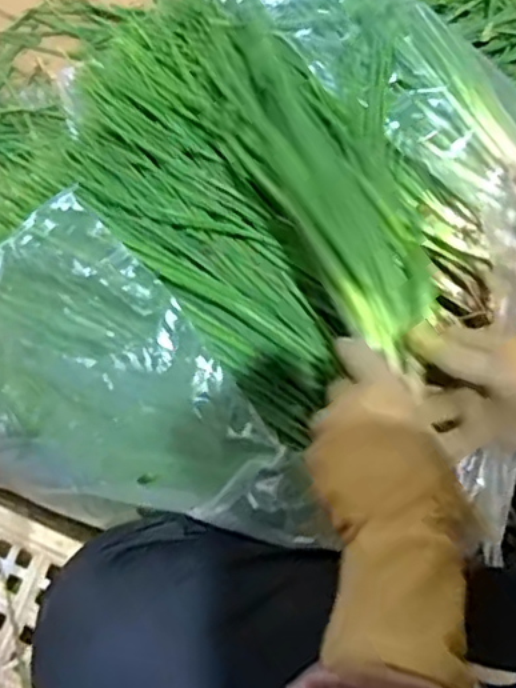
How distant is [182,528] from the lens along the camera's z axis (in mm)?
433

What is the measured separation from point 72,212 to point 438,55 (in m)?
0.352

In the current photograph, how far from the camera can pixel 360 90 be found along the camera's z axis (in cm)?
63.5

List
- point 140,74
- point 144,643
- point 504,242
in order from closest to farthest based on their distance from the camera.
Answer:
point 144,643, point 504,242, point 140,74

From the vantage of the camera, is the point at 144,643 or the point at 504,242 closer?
the point at 144,643

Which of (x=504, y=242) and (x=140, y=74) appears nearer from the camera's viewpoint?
(x=504, y=242)

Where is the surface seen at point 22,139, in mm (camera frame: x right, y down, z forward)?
(-283, -245, 855)

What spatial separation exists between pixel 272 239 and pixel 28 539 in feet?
1.040

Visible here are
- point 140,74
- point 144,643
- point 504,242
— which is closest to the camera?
point 144,643

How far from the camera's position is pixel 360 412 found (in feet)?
1.419

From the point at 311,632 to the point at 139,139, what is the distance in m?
0.450

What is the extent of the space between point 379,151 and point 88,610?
1.376 feet

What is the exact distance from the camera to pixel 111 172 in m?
0.676

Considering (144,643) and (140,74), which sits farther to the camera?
(140,74)

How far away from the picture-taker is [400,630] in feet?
1.150

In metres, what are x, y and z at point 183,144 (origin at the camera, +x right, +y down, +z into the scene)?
(-0.069, -0.184, 0.666)

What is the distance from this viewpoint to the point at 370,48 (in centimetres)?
64.5

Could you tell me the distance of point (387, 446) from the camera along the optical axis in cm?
42.0

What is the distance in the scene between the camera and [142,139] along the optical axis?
677 millimetres

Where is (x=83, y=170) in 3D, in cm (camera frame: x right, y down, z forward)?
(-16.5, -16.5, 68.2)

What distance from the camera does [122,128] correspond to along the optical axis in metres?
0.684

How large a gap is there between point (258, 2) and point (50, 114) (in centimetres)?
34.1

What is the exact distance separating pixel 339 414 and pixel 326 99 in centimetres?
31.2
